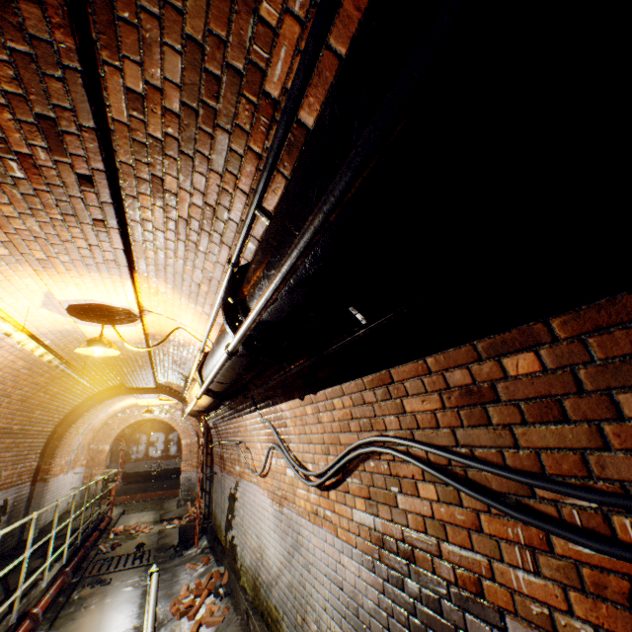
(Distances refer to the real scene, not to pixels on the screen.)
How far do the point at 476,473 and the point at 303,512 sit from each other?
2.47 metres

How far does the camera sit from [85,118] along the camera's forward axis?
1.65 metres

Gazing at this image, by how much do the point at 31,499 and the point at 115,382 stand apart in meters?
3.45

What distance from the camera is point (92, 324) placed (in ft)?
14.6

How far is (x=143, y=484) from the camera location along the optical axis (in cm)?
2438

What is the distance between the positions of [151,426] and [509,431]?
32.0m

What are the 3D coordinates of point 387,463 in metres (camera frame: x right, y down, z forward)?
(0.47, 0.97, 2.07)

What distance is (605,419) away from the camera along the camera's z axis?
1025 mm

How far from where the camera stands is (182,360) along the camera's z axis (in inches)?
255

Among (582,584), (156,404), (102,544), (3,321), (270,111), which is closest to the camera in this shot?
(582,584)

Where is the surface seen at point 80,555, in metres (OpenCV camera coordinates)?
(-6.10, 6.20, 8.18)

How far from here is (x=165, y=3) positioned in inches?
49.3

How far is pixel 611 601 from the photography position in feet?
3.36

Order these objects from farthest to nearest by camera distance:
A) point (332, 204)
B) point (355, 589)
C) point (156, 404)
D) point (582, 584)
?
point (156, 404), point (355, 589), point (582, 584), point (332, 204)

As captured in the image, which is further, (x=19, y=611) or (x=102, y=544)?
(x=102, y=544)

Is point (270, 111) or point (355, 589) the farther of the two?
point (355, 589)

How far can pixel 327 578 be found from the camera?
280cm

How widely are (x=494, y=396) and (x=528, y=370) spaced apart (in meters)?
0.20

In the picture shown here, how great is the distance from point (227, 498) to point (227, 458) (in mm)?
855

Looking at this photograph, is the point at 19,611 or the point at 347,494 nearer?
the point at 347,494

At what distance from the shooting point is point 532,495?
1.25 meters

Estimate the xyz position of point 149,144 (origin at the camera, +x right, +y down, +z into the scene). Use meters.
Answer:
(-0.99, -1.02, 1.88)

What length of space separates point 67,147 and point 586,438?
110 inches
